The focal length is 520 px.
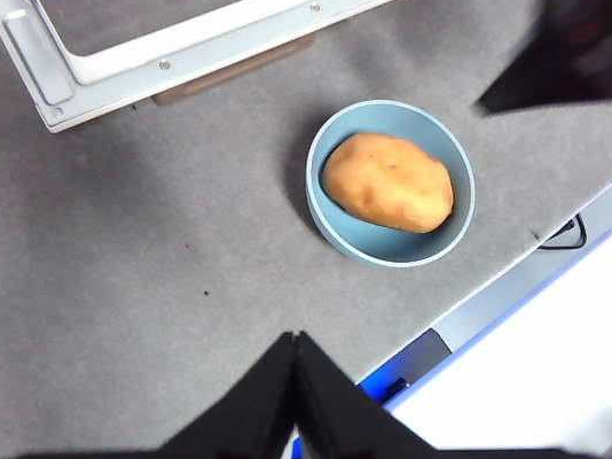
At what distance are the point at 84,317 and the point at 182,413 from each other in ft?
0.297

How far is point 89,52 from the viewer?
391 millimetres

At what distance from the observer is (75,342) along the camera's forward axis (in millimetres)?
334

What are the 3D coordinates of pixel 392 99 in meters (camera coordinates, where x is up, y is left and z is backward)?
(0.108, -0.072, -0.438)

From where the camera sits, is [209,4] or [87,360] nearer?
[87,360]

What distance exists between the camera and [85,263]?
0.349m

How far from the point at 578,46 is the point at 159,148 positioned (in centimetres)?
27.1

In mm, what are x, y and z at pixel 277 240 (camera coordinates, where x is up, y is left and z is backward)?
(-8, 21, -383)

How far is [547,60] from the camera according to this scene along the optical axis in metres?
0.251

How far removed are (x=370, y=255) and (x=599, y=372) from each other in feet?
0.685

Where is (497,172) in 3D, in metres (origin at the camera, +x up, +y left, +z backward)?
(0.047, -0.160, -0.441)

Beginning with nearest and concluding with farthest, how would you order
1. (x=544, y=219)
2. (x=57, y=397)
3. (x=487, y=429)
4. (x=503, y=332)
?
(x=57, y=397), (x=487, y=429), (x=503, y=332), (x=544, y=219)

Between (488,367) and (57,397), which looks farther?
(488,367)

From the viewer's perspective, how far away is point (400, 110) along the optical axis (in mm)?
386

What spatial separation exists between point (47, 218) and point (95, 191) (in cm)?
3.6

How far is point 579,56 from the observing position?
0.791 feet

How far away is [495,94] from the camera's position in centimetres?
27.4

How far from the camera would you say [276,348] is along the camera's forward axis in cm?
11.8

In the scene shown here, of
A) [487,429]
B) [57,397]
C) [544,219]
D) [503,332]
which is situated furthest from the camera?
[544,219]

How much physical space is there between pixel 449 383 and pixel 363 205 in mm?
149

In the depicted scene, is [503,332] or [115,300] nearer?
[115,300]

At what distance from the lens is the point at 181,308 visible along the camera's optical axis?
0.354m

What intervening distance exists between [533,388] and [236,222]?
0.258 metres
